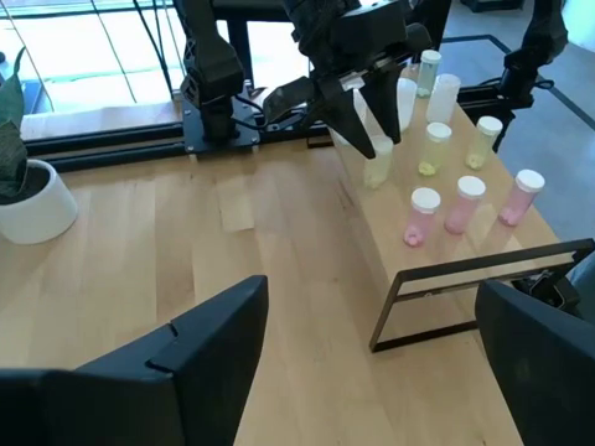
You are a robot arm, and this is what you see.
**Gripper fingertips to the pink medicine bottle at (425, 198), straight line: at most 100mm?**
no

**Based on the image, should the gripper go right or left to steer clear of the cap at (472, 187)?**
left

